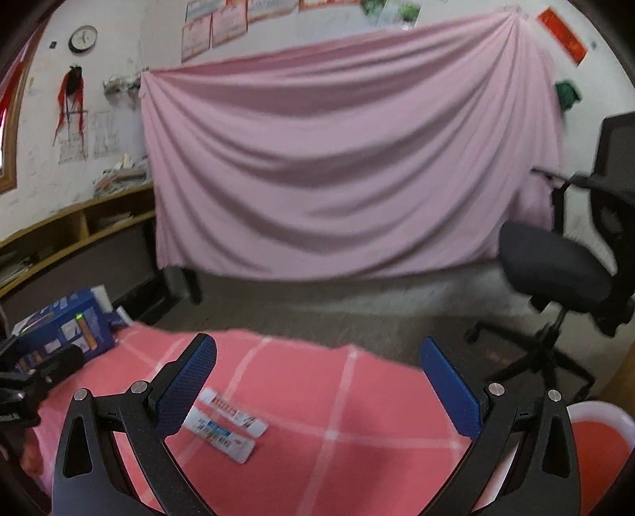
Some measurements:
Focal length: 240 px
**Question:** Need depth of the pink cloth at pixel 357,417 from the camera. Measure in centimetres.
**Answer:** 17.1

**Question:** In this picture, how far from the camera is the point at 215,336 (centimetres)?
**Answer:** 28.3

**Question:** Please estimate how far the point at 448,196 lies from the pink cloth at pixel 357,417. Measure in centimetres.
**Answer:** 80.6

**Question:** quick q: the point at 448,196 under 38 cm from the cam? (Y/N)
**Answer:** N

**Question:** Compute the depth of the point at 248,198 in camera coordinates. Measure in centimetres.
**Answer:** 90.9

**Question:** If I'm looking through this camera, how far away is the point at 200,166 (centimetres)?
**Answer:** 88.1

